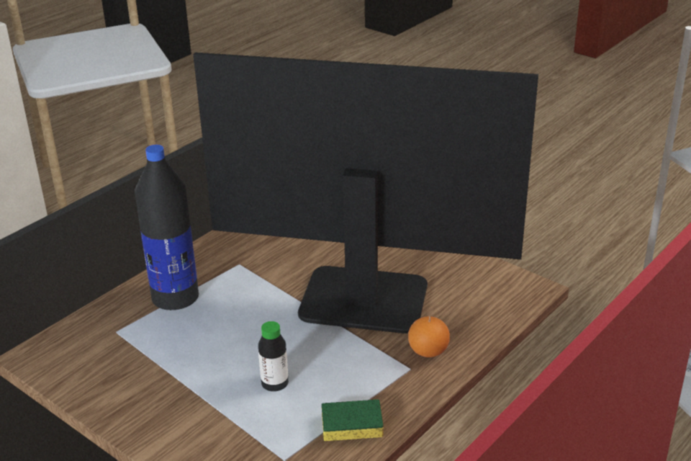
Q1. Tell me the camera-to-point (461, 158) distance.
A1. around 1.64 m

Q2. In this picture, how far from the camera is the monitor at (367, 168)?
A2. around 1.68 m

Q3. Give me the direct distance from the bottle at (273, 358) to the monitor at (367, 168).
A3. around 0.35 m

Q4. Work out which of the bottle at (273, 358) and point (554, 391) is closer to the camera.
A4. point (554, 391)

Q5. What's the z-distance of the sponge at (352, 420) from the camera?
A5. around 1.55 m

